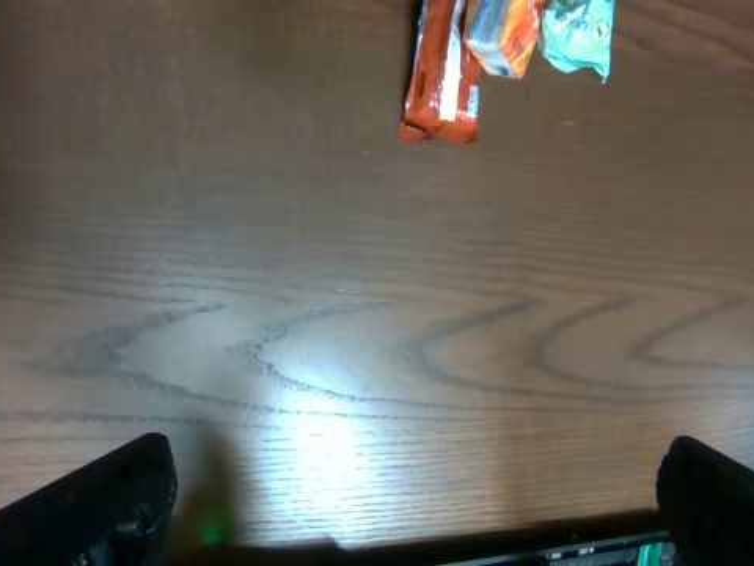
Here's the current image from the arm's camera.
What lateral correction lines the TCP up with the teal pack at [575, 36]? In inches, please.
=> Right: 3.8 in
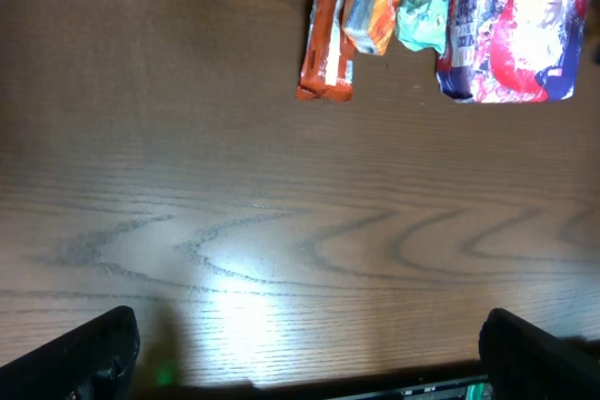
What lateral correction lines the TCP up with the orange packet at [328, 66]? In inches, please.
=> Right: 0.7 in
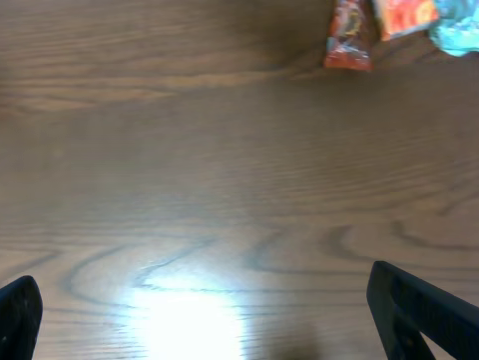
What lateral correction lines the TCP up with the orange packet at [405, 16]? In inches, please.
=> Right: 8.9 in
